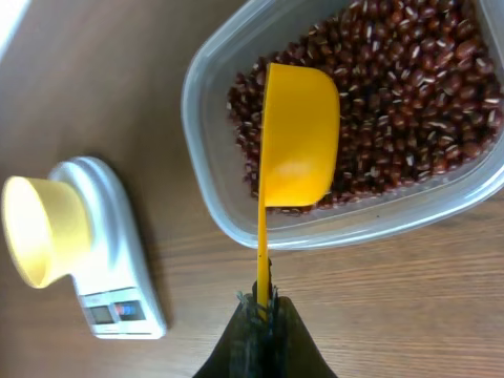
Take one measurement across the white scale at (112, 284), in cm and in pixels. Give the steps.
Actual size ≈ 21.8 cm
Opposite edges: (75, 157), (130, 338)
Apparent size = √((130 − 75)² + (338 − 157)²) = 189 px
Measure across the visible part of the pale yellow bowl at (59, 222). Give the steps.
Actual size ≈ 10.3 cm
Opposite edges: (40, 180), (54, 280)
Apparent size = √((54 − 40)² + (280 − 180)²) = 101 px
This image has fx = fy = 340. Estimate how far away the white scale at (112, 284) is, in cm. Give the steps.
Depth = focal length × actual size ÷ apparent size = 340 × 21.8 ÷ 189 = 39.2 cm
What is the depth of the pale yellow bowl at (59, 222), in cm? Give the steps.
Depth = focal length × actual size ÷ apparent size = 340 × 10.3 ÷ 101 = 34.7 cm
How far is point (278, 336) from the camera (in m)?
0.07
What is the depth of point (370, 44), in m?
0.16
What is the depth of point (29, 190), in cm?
37.3
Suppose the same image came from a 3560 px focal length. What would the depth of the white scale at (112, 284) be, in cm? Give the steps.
Depth = focal length × actual size ÷ apparent size = 3560 × 21.8 ÷ 189 = 410.6 cm
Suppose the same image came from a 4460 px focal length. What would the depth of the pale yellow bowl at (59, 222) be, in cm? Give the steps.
Depth = focal length × actual size ÷ apparent size = 4460 × 10.3 ÷ 101 = 454.8 cm
